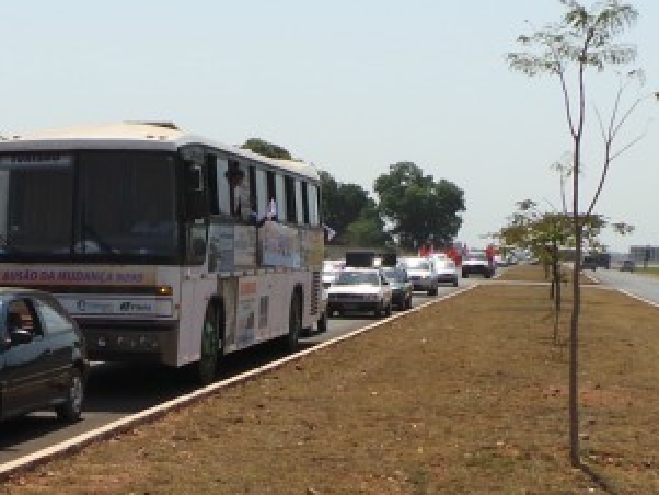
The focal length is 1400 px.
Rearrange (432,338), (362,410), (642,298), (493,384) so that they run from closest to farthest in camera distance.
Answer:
(362,410) < (493,384) < (432,338) < (642,298)

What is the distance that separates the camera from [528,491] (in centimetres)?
1071

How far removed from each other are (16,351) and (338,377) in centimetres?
725

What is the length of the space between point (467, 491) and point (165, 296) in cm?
700

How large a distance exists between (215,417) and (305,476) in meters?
3.85

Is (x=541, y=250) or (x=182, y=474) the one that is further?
(x=541, y=250)

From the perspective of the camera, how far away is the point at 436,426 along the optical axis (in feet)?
47.8

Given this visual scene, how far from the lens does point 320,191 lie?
27.2 m

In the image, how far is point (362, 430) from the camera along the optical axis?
14.0m

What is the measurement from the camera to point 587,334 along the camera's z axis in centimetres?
3170

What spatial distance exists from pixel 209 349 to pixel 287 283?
225 inches

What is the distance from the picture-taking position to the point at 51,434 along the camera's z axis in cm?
1361

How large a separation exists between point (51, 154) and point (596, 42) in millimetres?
7218

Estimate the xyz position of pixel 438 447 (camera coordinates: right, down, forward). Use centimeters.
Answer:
(99, 184, 1298)

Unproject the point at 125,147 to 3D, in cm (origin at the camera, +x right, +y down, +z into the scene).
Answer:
(-250, -122, 1703)

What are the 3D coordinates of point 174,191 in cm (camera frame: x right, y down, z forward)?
(-190, -68, 1696)

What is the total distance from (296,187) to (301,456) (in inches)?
505

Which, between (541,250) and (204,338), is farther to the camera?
(541,250)

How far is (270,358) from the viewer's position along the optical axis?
23.7 meters

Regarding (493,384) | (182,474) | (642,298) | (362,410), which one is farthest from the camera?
(642,298)

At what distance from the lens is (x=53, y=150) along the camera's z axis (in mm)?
17133

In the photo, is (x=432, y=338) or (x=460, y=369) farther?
(x=432, y=338)

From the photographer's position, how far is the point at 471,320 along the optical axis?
3700 cm
